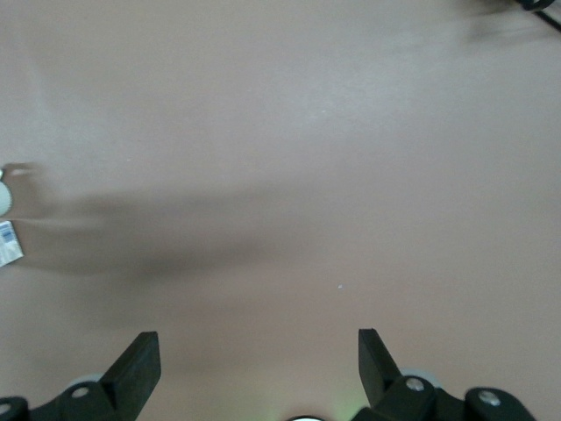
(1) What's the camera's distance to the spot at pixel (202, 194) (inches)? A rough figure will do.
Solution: Depth: 24in.
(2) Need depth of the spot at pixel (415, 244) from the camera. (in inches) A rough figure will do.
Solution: It's about 24in away.
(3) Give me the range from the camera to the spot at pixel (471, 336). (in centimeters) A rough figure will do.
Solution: It's 64cm away.
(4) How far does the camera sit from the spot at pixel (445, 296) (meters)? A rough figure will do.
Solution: Roughly 0.62m from the viewpoint.
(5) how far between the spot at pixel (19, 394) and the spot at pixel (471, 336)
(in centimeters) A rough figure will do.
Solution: 92cm or so.
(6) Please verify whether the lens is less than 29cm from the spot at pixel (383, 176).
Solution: Nope.
